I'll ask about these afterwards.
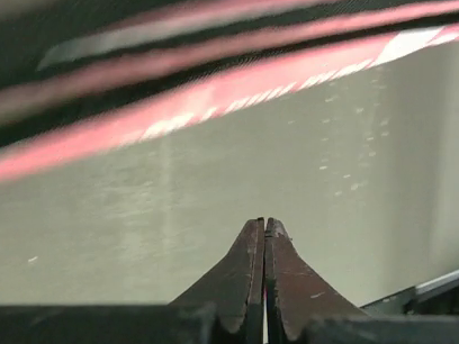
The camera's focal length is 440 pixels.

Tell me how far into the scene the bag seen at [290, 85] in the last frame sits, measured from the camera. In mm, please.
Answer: 301 millimeters.
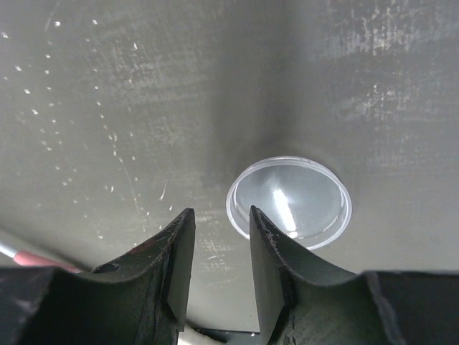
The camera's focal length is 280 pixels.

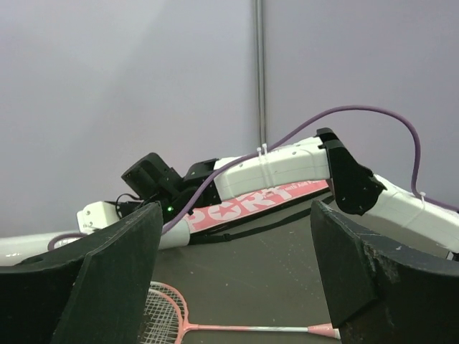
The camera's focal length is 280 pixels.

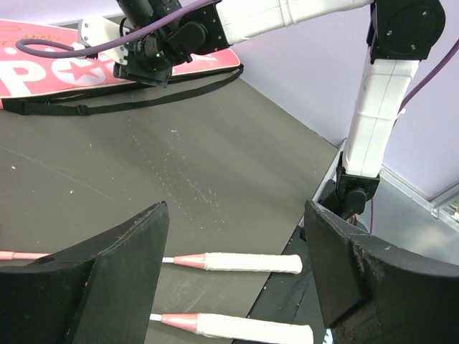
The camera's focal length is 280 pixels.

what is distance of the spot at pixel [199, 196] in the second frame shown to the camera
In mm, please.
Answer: 169 millimeters.
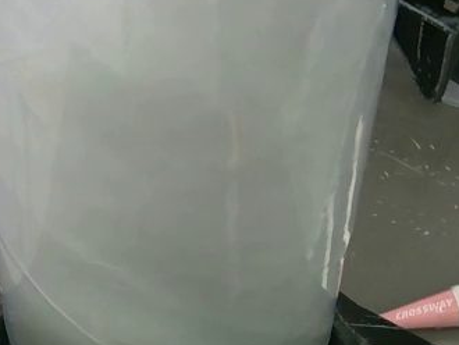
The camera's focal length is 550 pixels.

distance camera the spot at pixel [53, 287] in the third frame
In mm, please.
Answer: 62 millimeters.
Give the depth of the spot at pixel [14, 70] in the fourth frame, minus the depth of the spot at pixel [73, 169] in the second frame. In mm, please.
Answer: 318 millimeters.
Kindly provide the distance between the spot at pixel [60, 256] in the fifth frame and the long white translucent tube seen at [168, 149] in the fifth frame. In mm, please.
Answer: 23 millimeters.
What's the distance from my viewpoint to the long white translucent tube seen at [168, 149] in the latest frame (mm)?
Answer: 67 millimeters.
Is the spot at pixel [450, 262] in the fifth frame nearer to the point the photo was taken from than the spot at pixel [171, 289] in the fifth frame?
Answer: No.
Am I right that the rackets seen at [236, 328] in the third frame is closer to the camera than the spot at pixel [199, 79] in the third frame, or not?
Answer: Yes.
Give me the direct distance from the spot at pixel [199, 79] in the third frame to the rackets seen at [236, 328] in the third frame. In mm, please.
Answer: 716 millimeters.
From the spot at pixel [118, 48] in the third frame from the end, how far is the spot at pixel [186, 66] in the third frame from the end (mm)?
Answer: 216 millimeters.
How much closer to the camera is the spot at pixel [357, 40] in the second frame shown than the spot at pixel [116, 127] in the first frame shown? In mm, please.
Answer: 142 millimeters.
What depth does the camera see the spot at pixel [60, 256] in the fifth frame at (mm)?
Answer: 74 millimeters.
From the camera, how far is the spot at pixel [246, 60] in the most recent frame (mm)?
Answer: 66 millimeters.
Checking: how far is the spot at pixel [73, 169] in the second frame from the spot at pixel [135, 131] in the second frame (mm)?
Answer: 58 millimeters.
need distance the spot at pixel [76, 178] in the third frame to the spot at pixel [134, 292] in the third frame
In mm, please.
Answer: 714 millimeters.
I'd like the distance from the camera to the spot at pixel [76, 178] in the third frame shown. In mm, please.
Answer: 721 millimeters.
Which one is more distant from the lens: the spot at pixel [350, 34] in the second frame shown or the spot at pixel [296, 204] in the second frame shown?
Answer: The spot at pixel [296, 204] in the second frame shown.
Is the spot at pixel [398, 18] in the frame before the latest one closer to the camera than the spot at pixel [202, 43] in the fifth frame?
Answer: No.
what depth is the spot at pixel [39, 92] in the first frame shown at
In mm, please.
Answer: 227 millimeters.
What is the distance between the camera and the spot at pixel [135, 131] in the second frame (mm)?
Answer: 150 millimeters.
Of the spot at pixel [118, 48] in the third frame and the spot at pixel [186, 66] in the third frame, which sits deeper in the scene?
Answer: The spot at pixel [186, 66] in the third frame.
